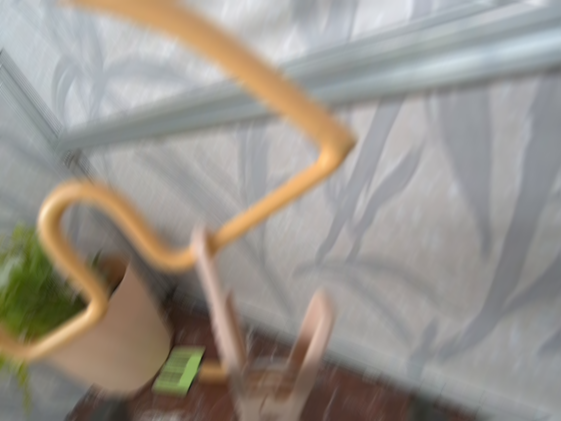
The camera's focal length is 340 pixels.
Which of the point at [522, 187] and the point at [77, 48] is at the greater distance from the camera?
the point at [77, 48]

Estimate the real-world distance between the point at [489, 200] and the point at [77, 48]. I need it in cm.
49.7cm

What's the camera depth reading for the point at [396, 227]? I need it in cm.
33.9cm

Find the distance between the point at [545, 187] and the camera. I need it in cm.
24.4cm

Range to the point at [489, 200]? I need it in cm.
27.2cm

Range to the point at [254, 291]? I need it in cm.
61.1cm

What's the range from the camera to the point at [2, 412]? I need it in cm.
60.3cm

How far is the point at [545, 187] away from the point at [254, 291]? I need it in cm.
45.9cm

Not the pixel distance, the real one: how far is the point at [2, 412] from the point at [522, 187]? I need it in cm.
85.8cm

